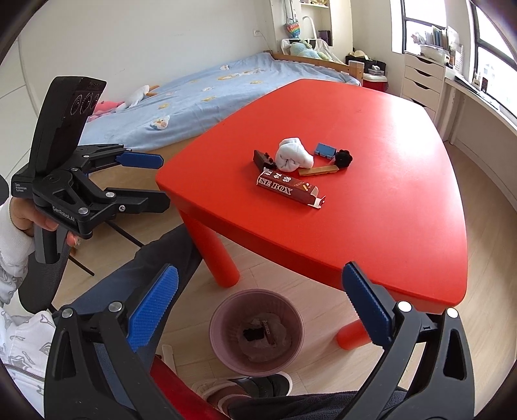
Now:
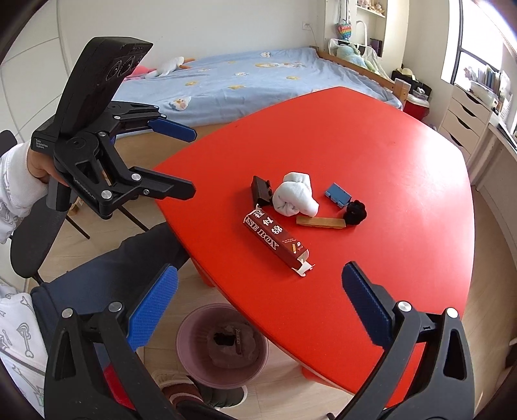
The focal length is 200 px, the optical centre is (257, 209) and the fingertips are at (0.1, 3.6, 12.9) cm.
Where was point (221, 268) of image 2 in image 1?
[249, 219]
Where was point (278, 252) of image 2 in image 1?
[293, 195]
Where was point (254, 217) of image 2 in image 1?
[265, 175]
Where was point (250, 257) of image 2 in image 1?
[271, 205]
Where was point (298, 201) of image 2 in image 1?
[296, 154]
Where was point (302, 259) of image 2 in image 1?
[314, 194]
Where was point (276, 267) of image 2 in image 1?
[295, 207]
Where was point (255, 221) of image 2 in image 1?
[267, 178]
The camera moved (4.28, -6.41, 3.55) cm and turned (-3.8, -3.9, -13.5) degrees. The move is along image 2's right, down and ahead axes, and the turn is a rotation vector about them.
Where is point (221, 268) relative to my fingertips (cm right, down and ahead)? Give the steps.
Same point in image 1: (249, 219)
Lens distortion: small
With the camera's turn undone = (249, 219) rotated by (3.8, 3.9, 13.5) degrees = (262, 205)
Disparity in y = 205 − 268 = -63 px
Pixels from centre = 205 − 209 = -4 px
Depth = (focal length × move down − pixels from centre × move ahead) ÷ disparity = (200 × (-6.41) − (-4) × 3.55) ÷ (-63) = (-1282 − (-14.2)) ÷ (-63) = -1267.8 ÷ (-63) = 20.1 cm
Right of the camera ≈ -3.8 cm
Down from the camera ≈ 6.2 cm
From the fingertips = (right, down, depth) − fingertips = (-3.8, 6.2, 20.1) − (0.1, 3.6, 12.9) = (-3.9, 2.6, 7.2) cm
Is that point where the fingertips would close? no
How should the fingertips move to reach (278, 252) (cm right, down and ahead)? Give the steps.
Same point in image 1: (293, 195)
Lens distortion: small
With the camera's turn undone = (293, 195) rotated by (3.8, 3.9, 13.5) degrees = (311, 192)
Disparity in y = 192 − 252 = -60 px
Pixels from centre = 192 − 209 = -17 px
Depth = (focal length × move down − pixels from centre × move ahead) ÷ disparity = (200 × (-6.41) − (-17) × 3.55) ÷ (-60) = (-1282 − (-60.35)) ÷ (-60) = -1221.65 ÷ (-60) = 20.4 cm
Right of the camera = (x − centre x) × depth ÷ focal length = (278 − 257) × 20.4 ÷ 200 = 2.1 cm
Down from the camera = (y − centre y) × depth ÷ focal length = (252 − 209) × 20.4 ÷ 200 = 4.4 cm
From the fingertips = (right, down, depth) − fingertips = (2.1, 4.4, 20.4) − (0.1, 3.6, 12.9) = (2.0, 0.8, 7.5) cm
Is that point where the fingertips would close? no
